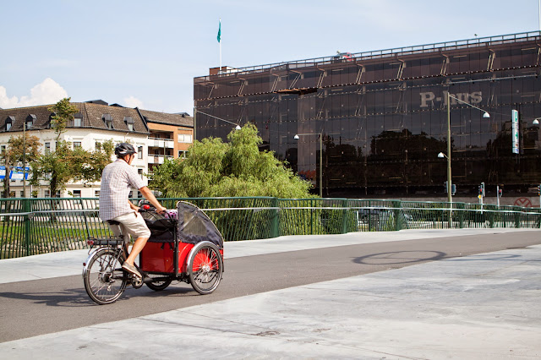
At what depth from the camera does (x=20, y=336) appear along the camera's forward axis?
18.1 feet

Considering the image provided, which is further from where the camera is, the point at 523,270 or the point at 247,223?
the point at 247,223

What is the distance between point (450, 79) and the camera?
62000mm

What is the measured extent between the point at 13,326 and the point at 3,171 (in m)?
39.4

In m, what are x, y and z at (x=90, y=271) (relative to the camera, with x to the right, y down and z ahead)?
(-1.95, 1.00, 6.95)

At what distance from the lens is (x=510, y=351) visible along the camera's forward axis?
4703 mm

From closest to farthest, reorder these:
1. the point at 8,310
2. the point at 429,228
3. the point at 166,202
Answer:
the point at 8,310, the point at 166,202, the point at 429,228

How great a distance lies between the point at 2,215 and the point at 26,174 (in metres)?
60.3

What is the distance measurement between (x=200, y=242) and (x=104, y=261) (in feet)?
4.21

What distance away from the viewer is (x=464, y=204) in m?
30.5

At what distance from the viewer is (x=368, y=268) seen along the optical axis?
1077 cm

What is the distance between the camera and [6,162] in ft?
202

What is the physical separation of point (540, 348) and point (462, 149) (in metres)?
59.8

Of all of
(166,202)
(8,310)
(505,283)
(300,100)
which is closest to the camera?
(8,310)

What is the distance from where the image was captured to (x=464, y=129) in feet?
203

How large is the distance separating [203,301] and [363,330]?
8.12ft

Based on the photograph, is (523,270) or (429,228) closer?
(523,270)

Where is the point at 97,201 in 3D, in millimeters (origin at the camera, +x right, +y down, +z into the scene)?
(-4150, 517, 15344)

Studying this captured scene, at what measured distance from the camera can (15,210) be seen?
12.5 meters

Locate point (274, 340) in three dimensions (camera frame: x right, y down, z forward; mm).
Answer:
(31, 1317, 5254)

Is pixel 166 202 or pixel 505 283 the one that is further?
pixel 166 202

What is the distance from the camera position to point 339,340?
5.22m

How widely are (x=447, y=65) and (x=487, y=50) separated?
3876 mm
